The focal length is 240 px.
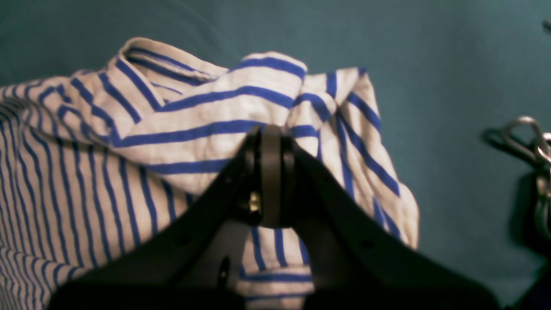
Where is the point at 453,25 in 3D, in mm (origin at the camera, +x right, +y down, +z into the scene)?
(111, -81, 145)

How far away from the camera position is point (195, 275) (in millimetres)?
54

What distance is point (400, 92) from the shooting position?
0.155 metres

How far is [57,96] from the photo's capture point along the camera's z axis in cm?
17.7

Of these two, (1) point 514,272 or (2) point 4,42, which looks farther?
(2) point 4,42

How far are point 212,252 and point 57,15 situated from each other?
271 mm

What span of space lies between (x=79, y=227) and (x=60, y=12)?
0.188m

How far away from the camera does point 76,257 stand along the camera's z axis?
20.2 cm

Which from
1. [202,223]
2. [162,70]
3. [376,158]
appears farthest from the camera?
[162,70]

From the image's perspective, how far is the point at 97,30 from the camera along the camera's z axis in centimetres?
19.7

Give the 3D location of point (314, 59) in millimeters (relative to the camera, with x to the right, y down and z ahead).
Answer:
(27, -67, 164)

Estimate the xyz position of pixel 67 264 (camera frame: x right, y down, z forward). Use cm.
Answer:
(-18.7, 9.8, 20.9)

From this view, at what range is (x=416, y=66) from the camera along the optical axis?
15.1 centimetres

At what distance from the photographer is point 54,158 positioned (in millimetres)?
203

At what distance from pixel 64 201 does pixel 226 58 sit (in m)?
0.184

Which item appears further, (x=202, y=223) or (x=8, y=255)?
(x=8, y=255)

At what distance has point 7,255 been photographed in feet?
0.720

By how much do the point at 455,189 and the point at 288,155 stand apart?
0.422ft

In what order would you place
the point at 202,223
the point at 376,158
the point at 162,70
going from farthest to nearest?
the point at 162,70
the point at 376,158
the point at 202,223

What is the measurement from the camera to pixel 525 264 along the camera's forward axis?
0.486 ft

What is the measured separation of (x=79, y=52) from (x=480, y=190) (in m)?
0.326

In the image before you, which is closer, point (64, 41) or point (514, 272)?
point (514, 272)

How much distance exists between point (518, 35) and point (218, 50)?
192mm
